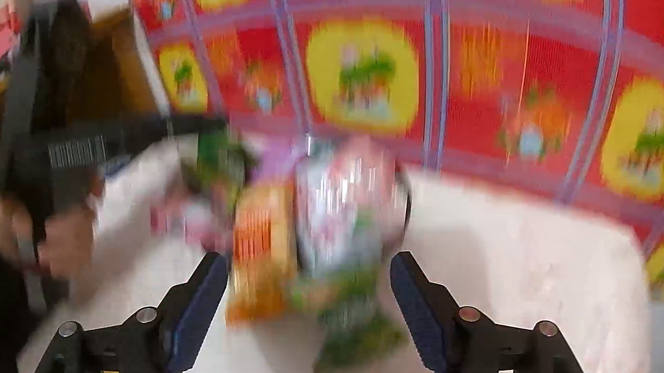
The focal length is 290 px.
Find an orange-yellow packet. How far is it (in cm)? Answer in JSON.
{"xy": [262, 232], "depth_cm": 17.3}
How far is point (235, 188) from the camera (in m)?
0.209
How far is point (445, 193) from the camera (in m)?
0.236
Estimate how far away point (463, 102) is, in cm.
21.8
